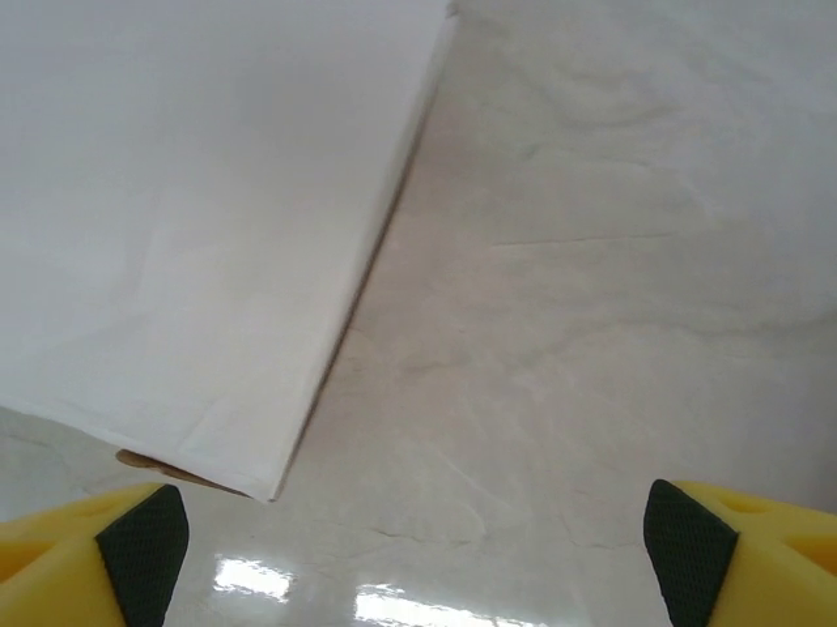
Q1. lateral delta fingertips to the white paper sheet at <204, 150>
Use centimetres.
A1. Left: 7.5 cm.

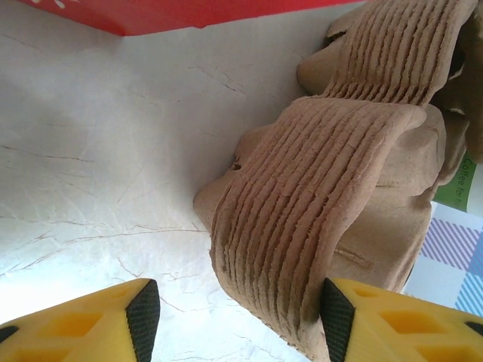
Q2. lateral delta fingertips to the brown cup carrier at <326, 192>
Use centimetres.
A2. Right: 2.8 cm.

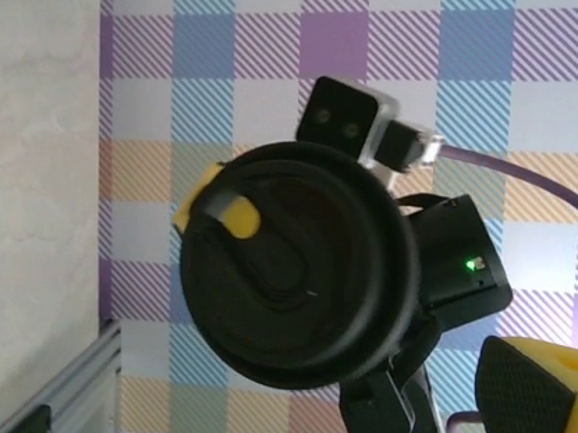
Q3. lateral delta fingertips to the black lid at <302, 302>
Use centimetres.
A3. Right: 2.8 cm.

